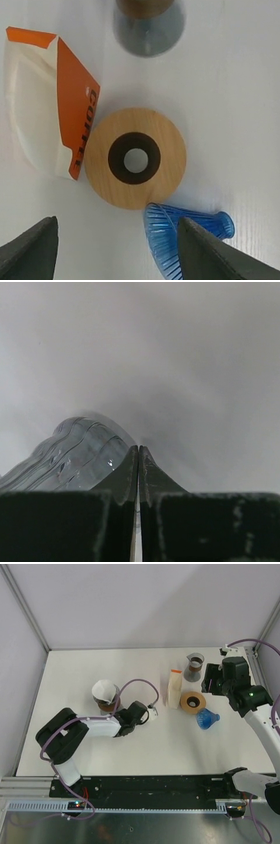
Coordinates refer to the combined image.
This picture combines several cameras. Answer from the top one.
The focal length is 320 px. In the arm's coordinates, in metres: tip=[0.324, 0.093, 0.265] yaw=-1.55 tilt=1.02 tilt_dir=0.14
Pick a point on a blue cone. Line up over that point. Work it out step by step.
Blue cone: pixel (164, 236)
Spot straight below the gripper: (155, 225)
Gap right in the picture ≈ 0.010 m
Gap up in the picture ≈ -0.013 m
Picture right, in the arm's axes = (cos(yaw), sin(yaw)) = (cos(-1.55), sin(-1.55)) = (0.021, -1.000)
Picture up, in the arm's axes = (-sin(yaw), cos(yaw)) = (1.000, 0.021)
Move = gap right * picture right + gap up * picture up = 0.010 * (0.021, -1.000) + (-0.013) * (1.000, 0.021) = (-0.013, -0.010) m
Target = tip + move = (0.324, 0.093) + (-0.013, -0.010) = (0.311, 0.083) m
Distance to move = sqrt((-0.013)^2 + (-0.010)^2) = 0.016 m
Lined up before moving (within 0.02 m)? 0.016 < 0.02, so yes
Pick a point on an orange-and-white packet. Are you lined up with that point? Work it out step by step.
Orange-and-white packet: pixel (44, 111)
Spot straight below the gripper: (155, 225)
Gap right in the picture ≈ -0.106 m
Gap up in the picture ≈ 0.115 m
Picture right, in the arm's axes = (cos(yaw), sin(yaw)) = (cos(-1.55), sin(-1.55)) = (0.021, -1.000)
Picture up, in the arm's axes = (-sin(yaw), cos(yaw)) = (1.000, 0.021)
Move = gap right * picture right + gap up * picture up = -0.106 * (0.021, -1.000) + 0.115 * (1.000, 0.021) = (0.113, 0.108) m
Target = tip + move = (0.324, 0.093) + (0.113, 0.108) = (0.437, 0.201) m
Distance to move = sqrt(0.113^2 + 0.108^2) = 0.156 m
Lined up (within 0.02 m)? 0.156 >= 0.02, so no
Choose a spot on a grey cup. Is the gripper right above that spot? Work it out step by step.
Grey cup: pixel (148, 25)
Spot straight below the gripper: (155, 225)
Gap right in the picture ≈ 0.000 m
Gap up in the picture ≈ 0.218 m
Picture right, in the arm's axes = (cos(yaw), sin(yaw)) = (cos(-1.55), sin(-1.55)) = (0.021, -1.000)
Picture up, in the arm's axes = (-sin(yaw), cos(yaw)) = (1.000, 0.021)
Move = gap right * picture right + gap up * picture up = 0.000 * (0.021, -1.000) + 0.218 * (1.000, 0.021) = (0.218, 0.005) m
Target = tip + move = (0.324, 0.093) + (0.218, 0.005) = (0.542, 0.098) m
Distance to move = sqrt(0.218^2 + 0.005^2) = 0.218 m
Lined up (within 0.02 m)? 0.218 >= 0.02, so no
